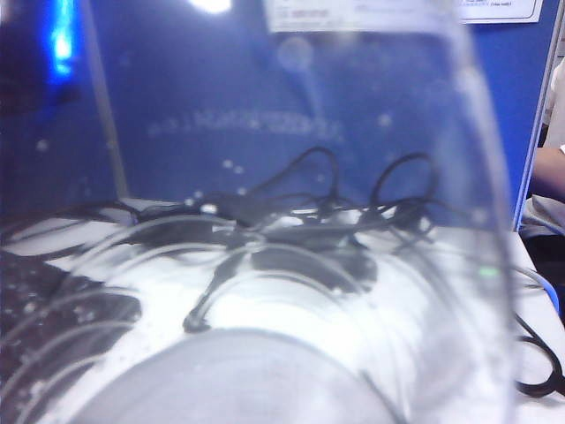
* **point [539, 364] vs point [4, 38] farther:** Point [4, 38].
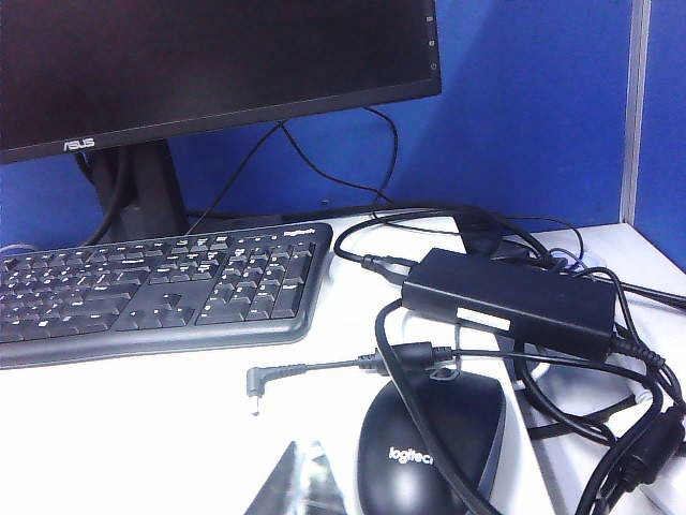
* **point [599, 355] vs point [217, 100] farther:** Point [217, 100].
